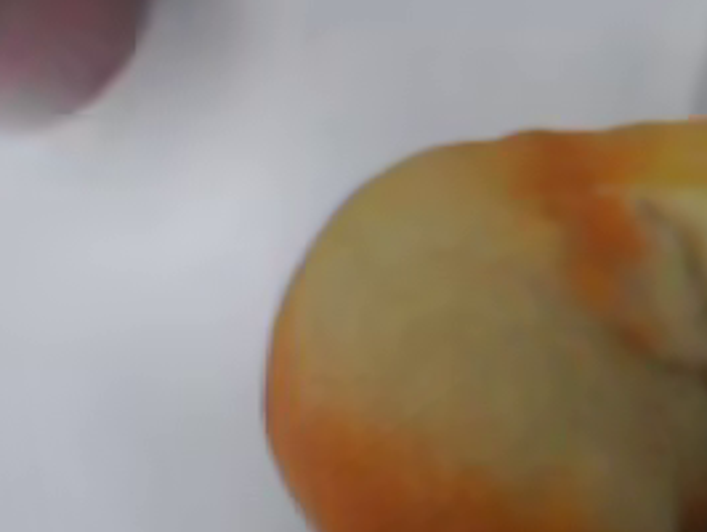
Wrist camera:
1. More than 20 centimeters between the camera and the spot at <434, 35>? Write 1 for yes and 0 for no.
1
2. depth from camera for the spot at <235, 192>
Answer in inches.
11.0 inches
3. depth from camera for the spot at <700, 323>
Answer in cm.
10.2 centimeters
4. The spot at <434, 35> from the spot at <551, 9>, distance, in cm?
2.6 centimeters
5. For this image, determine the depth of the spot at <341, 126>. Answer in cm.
28.0 centimeters
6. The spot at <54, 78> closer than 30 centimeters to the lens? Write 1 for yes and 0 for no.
1
